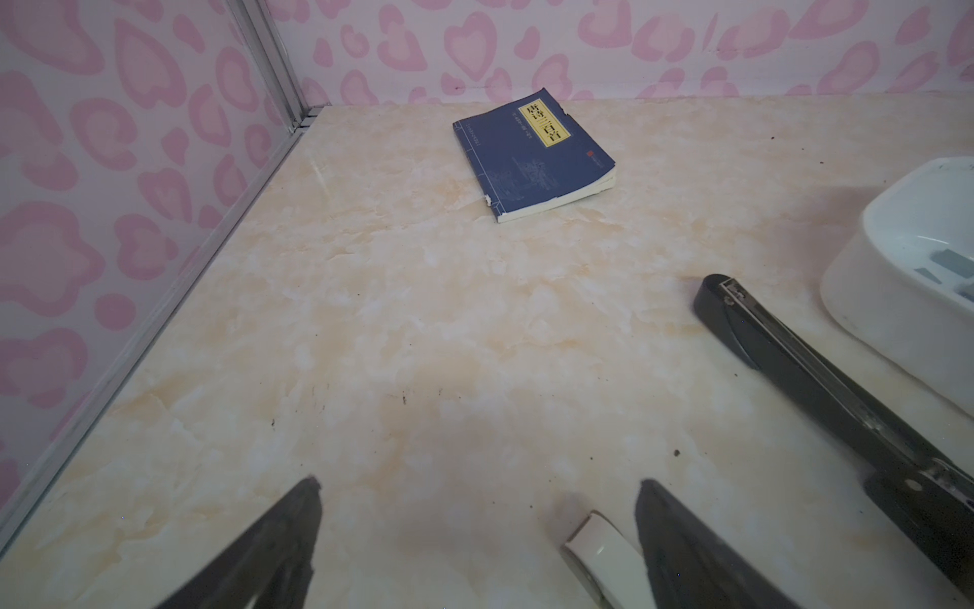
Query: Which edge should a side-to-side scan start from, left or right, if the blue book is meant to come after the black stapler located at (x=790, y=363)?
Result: right
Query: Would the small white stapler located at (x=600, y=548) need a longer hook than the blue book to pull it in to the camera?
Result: no
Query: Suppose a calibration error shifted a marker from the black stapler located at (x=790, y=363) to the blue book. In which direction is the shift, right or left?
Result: left
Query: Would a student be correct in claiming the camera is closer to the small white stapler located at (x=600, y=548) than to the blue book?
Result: yes
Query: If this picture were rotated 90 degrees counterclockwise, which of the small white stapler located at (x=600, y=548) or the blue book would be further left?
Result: the blue book
